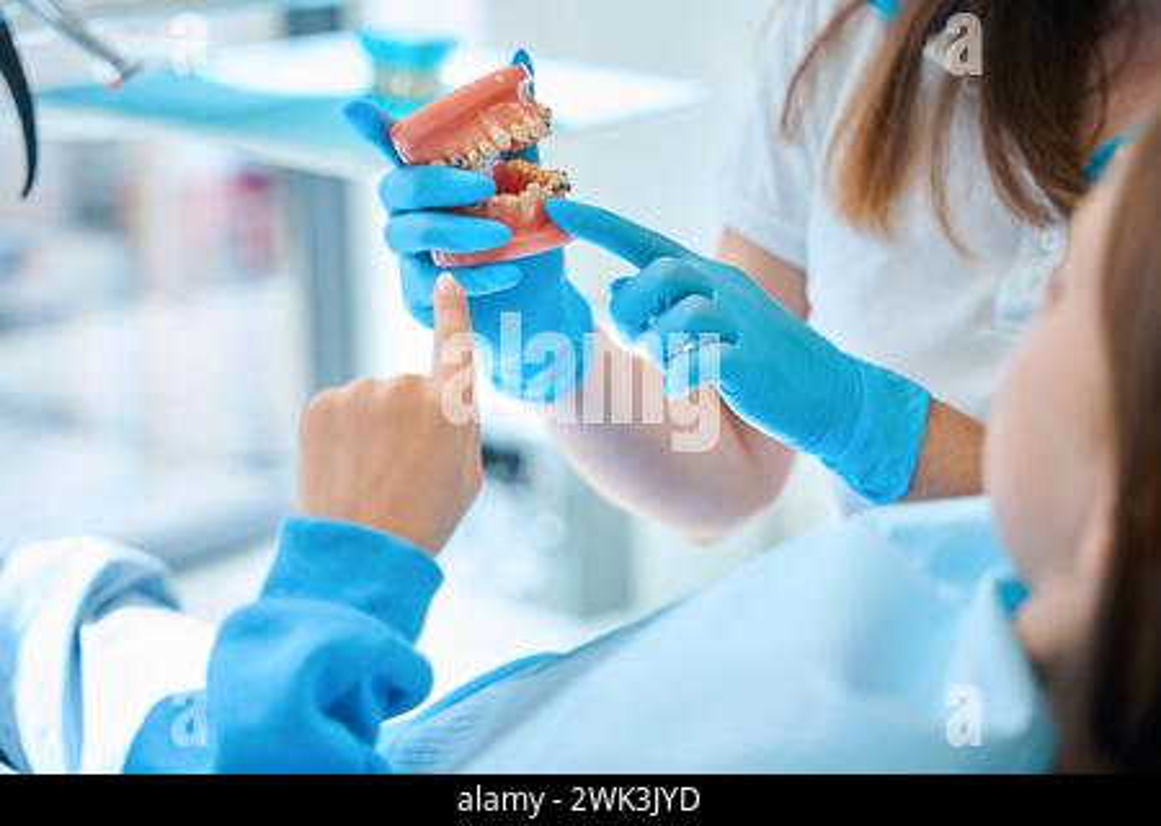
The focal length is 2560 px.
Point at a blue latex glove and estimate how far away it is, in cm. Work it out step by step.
Position in the image: (759, 357)
Opposite edges: (548, 207), (914, 465)
Apparent span = sqrt((914 - 548)^2 + (465 - 207)^2) = 448 px
Real span ≈ 21.6 cm
Depth = focal length * real span / apparent span = 2560 * 21.6 / 448 = 123.4 cm
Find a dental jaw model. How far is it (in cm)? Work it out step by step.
Position in the image: (491, 153)
Opposite edges: (460, 89), (535, 254)
Apparent span = sqrt((535 - 460)^2 + (254 - 89)^2) = 181 px
Real span ≈ 8.6 cm
Depth = focal length * real span / apparent span = 2560 * 8.6 / 181 = 121.6 cm
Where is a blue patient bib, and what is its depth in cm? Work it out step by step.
Position in the image: (780, 672)
Opposite edges: (383, 744), (1012, 631)
Apparent span = sqrt((1012 - 383)^2 + (744 - 631)^2) = 639 px
Real span ≈ 27.6 cm
Depth = focal length * real span / apparent span = 2560 * 27.6 / 639 = 110.6 cm
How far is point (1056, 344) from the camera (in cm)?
100.6
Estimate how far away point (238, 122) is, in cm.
173.6
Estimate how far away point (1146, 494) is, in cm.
95.9
